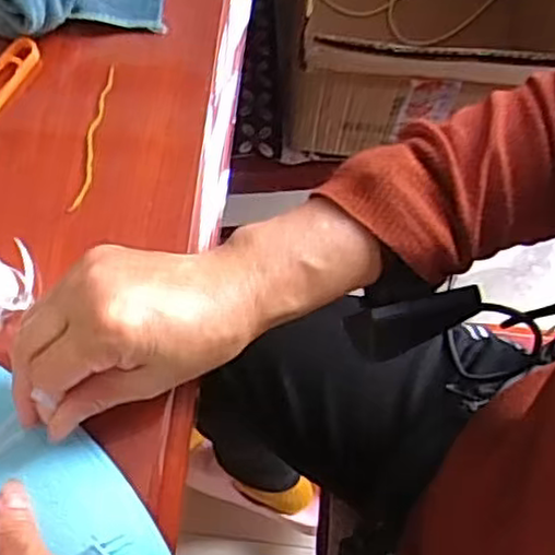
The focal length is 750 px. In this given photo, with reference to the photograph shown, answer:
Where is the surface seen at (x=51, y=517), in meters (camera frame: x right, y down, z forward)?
(-0.109, 0.116, 0.349)

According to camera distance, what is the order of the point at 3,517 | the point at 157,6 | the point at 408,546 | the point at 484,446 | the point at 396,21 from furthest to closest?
the point at 396,21
the point at 157,6
the point at 408,546
the point at 484,446
the point at 3,517

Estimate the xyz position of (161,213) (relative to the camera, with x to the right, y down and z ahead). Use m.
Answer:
(-0.069, -0.037, 0.444)

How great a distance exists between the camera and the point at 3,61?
47.6 centimetres

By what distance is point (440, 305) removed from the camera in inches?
16.09

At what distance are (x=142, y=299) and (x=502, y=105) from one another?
0.679 ft

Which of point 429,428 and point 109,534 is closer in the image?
point 109,534

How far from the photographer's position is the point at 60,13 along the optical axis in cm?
47.2

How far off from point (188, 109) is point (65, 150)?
80mm

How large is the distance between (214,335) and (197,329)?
1.0cm

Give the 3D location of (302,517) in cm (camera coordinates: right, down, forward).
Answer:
(3.3, 32.1, 98.8)

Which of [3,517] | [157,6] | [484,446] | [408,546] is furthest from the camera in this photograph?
[157,6]

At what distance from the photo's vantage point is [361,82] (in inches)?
25.69

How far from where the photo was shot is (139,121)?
47.0 centimetres

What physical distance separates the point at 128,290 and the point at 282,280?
0.253 ft

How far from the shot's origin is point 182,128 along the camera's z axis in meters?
0.467

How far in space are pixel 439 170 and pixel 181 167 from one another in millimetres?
157

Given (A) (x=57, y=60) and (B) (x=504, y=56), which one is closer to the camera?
(A) (x=57, y=60)

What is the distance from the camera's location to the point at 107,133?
46.4cm

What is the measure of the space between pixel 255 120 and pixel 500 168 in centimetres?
42.5

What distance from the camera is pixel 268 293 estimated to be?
367 millimetres

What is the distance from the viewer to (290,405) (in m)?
0.616

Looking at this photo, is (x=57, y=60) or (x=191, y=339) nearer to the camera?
(x=191, y=339)
